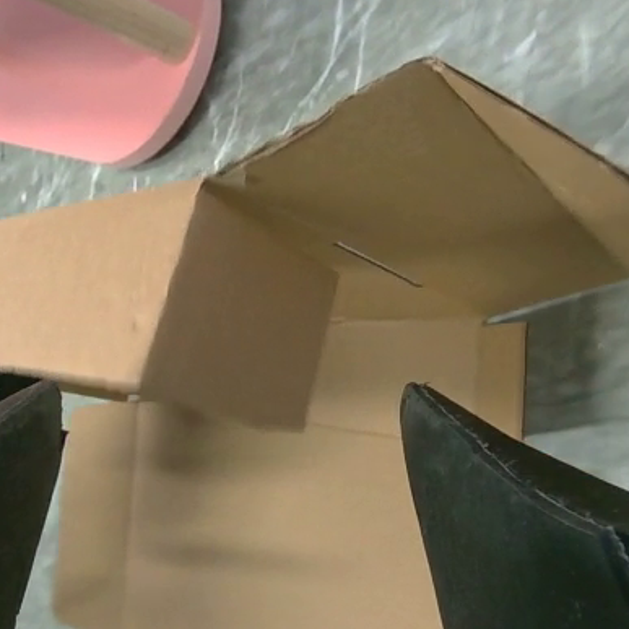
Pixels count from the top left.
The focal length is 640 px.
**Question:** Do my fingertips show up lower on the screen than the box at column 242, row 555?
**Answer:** No.

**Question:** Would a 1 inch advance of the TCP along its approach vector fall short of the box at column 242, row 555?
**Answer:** Yes.

